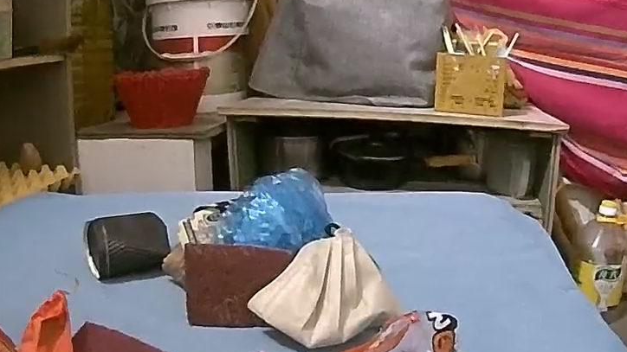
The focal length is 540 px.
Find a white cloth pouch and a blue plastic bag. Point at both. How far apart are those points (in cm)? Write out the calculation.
White cloth pouch: pixel (331, 291), depth ≈ 37.2 cm
Blue plastic bag: pixel (283, 213), depth ≈ 40.8 cm
Difference in the image plane ≈ 6.8 cm
Depth difference = 40.8 - 37.2 = 3.6 cm
Distance = √(difference in the image plane² + depth difference²) = √(6.8² + 3.6²) = 7.7 cm
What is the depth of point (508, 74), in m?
1.24
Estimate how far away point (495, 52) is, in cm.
111.6
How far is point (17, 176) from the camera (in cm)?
99.6
